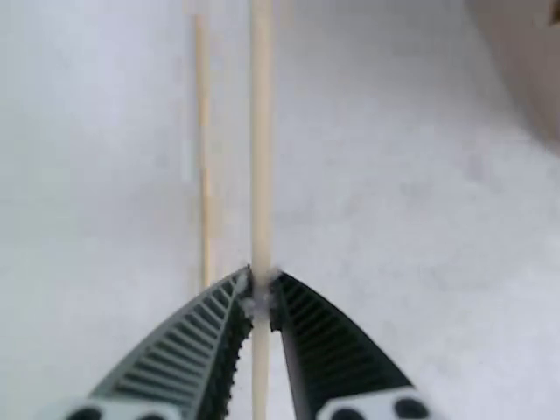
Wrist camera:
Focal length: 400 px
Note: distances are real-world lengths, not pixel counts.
> What's the spatial distance between point x=212, y=25 and point x=507, y=335? Reply in plain English.
Just about 17.9 centimetres.
> Camera-to-point x=165, y=48 range? Reply in plain English.
It's 13.7 centimetres away.
> Tell me how much more distant point x=301, y=222 is than point x=212, y=25. Reply in plain English.
My estimate is 2.8 centimetres.
> How far from the camera would you say point x=16, y=248 is? Reply in plain English.
The depth is 16.8 centimetres.
> how far is point x=301, y=222 from point x=165, y=48 in real life
Reply in plain English.
Close to 8.2 centimetres.
> Depth reading at point x=387, y=323? Reply in plain English.
The camera is 17.9 centimetres from point x=387, y=323.
> Which is farther out, point x=349, y=178 or point x=507, y=335? Reply in plain English.
I think point x=507, y=335.
> how far apart point x=16, y=248 and point x=349, y=178
Reply in plain English.
Close to 14.1 centimetres.
